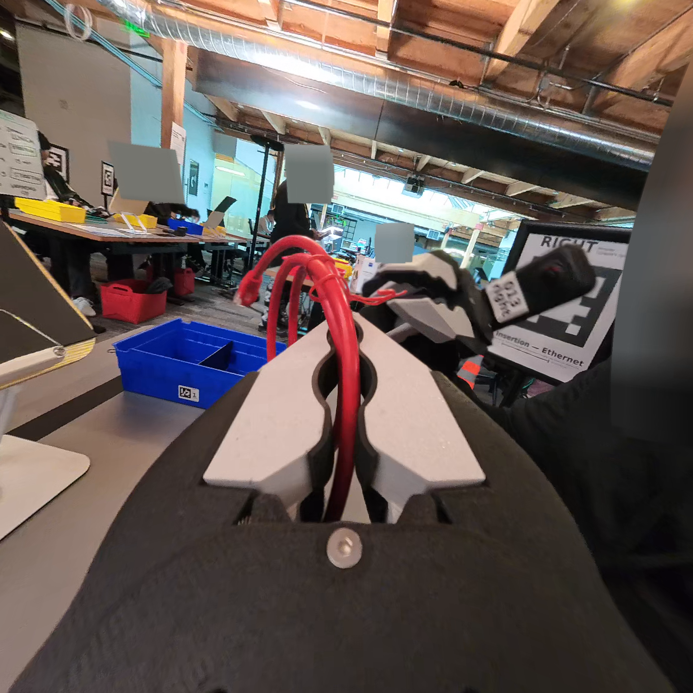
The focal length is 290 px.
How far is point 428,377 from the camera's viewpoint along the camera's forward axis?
9.3 centimetres

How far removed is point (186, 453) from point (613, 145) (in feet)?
15.95

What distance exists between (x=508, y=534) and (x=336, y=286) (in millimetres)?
91

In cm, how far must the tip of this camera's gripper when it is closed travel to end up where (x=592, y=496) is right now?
34.3

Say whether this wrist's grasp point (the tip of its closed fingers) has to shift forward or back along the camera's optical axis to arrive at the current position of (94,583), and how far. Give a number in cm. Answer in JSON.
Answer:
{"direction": "back", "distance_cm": 10.3}

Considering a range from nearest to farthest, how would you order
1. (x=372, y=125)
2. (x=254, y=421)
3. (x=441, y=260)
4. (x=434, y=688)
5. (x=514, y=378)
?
(x=434, y=688), (x=254, y=421), (x=441, y=260), (x=514, y=378), (x=372, y=125)

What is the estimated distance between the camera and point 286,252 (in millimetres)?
2349

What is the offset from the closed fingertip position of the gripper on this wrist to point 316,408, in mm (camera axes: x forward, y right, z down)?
(-70, -8, 33)

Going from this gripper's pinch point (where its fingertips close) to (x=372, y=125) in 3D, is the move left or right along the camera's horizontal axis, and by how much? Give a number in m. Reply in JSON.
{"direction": "right", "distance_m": 0.336}

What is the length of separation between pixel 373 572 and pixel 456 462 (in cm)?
3.1

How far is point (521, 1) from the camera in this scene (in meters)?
2.59

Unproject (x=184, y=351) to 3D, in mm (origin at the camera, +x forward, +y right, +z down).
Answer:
(748, -417, 13)

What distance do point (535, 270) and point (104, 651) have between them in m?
0.30

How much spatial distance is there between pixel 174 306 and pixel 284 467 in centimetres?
358.0

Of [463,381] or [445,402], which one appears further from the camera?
[463,381]

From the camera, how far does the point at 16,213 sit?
187.4 cm

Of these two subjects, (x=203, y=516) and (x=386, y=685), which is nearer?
(x=386, y=685)

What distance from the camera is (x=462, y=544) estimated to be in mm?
50

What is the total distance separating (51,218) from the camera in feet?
6.46

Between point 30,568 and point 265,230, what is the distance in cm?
494.2

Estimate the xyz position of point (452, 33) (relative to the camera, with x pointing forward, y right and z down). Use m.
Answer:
(3.176, 1.157, -3.417)

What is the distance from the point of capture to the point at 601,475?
0.30 metres

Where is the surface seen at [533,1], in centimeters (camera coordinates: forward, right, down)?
(230.6, 148.4, -273.8)

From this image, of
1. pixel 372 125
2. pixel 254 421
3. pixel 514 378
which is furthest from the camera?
pixel 372 125

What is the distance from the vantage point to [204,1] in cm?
329.2

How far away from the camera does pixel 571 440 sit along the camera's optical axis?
34.9cm

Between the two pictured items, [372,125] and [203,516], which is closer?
[203,516]
